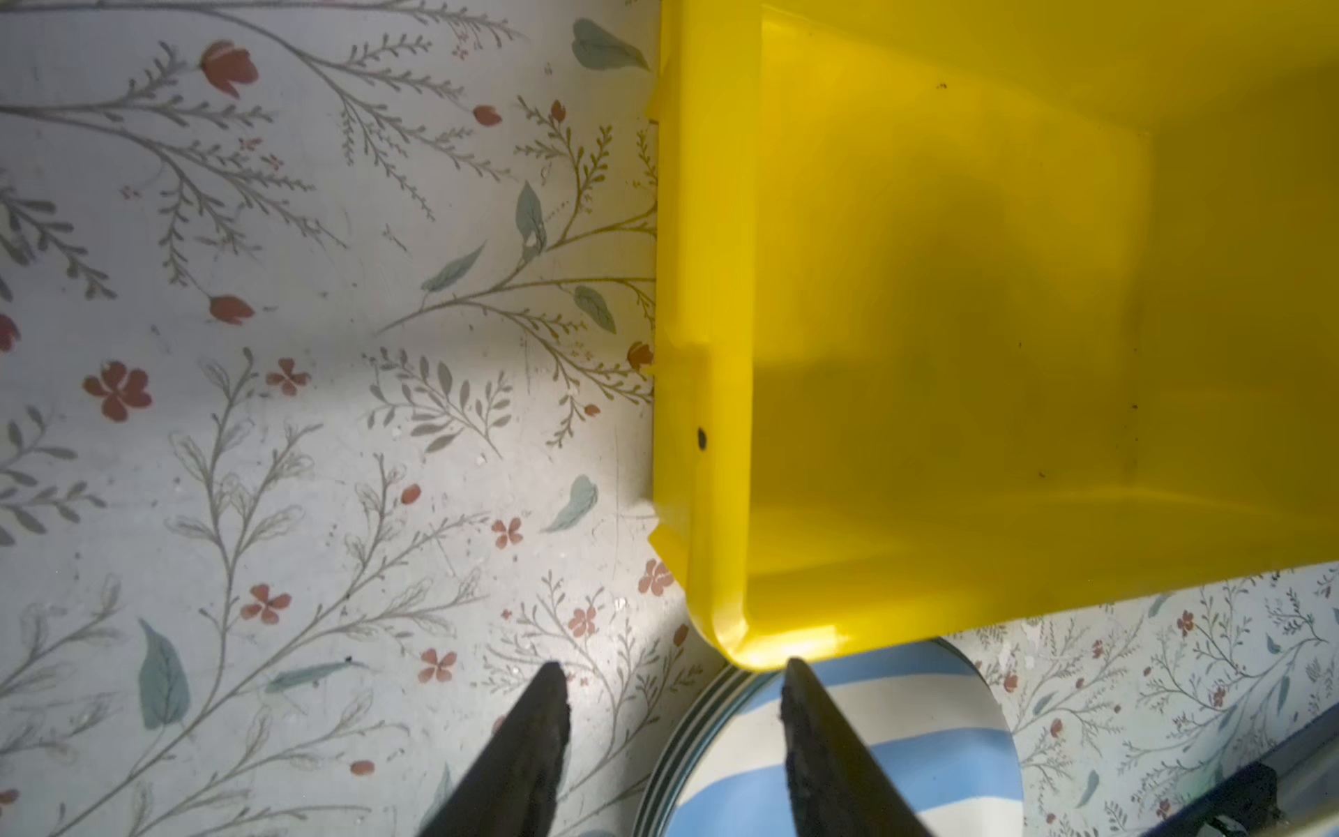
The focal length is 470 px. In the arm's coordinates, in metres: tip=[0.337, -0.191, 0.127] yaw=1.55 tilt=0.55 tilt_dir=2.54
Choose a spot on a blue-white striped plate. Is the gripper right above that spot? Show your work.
Blue-white striped plate: pixel (913, 699)
Going straight down, the gripper lands at: (580, 542)
Gap right in the picture: about 0.151 m
Gap up in the picture: about -0.075 m
Picture right, in the arm's axes = (cos(yaw), sin(yaw)) = (cos(1.55), sin(1.55)) = (0.021, 1.000)
Picture up, in the arm's axes = (-sin(yaw), cos(yaw)) = (-1.000, 0.021)
Move = gap right * picture right + gap up * picture up = 0.151 * (0.021, 1.000) + (-0.075) * (-1.000, 0.021) = (0.078, 0.149) m
Goal = tip + move = (0.337, -0.191) + (0.078, 0.149) = (0.415, -0.042) m
Length of the move = sqrt(0.078^2 + 0.149^2) = 0.168 m
Lined up (within 0.02 m)? 0.168 >= 0.02, so no
